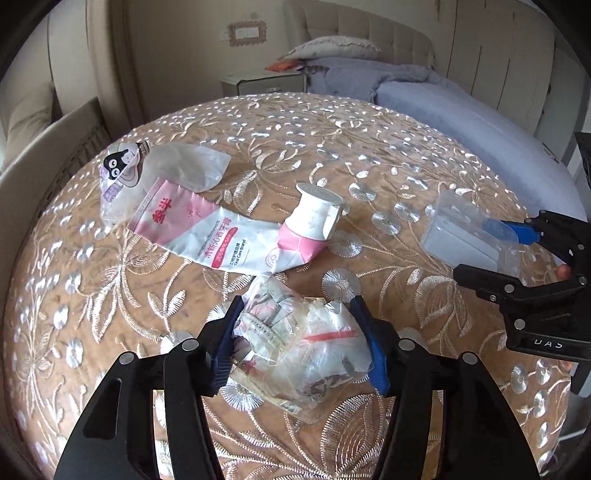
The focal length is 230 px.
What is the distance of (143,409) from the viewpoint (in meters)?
0.046

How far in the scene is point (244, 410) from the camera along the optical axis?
8.9 cm

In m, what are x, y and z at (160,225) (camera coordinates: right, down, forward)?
(-0.096, -0.016, 0.139)

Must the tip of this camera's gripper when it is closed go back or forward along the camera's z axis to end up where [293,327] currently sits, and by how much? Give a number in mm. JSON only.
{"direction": "back", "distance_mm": 53}

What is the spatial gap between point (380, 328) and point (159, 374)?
87mm

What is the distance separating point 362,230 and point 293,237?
6.1 cm

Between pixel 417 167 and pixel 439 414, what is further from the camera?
pixel 417 167

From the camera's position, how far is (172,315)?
11.8cm

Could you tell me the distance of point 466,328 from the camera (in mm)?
112

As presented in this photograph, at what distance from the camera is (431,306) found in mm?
124

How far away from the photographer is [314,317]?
79mm

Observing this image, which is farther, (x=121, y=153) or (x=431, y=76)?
(x=431, y=76)

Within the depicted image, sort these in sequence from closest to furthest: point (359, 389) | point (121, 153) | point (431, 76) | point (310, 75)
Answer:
1. point (359, 389)
2. point (121, 153)
3. point (310, 75)
4. point (431, 76)

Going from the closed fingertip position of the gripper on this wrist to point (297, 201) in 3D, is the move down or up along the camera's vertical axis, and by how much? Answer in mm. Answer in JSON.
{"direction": "up", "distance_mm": 71}

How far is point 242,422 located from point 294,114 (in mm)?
376

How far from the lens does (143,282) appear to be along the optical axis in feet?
0.430

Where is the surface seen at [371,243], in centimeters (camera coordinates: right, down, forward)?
(5.3, -0.3, 15.4)

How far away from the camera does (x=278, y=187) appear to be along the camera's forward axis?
0.191 metres

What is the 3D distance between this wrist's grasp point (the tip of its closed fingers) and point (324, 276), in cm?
2.6

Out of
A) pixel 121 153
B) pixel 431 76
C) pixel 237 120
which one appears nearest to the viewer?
pixel 121 153

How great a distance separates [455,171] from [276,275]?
10.41 inches

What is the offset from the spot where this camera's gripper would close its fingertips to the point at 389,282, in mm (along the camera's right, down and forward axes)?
(59, -13, 5)

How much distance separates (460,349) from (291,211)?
0.155 m

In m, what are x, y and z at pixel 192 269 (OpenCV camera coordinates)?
(-0.069, 0.014, 0.139)

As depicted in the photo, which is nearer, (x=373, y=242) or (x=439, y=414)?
(x=439, y=414)

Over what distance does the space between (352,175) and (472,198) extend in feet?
0.481

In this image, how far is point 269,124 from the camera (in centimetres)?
28.8
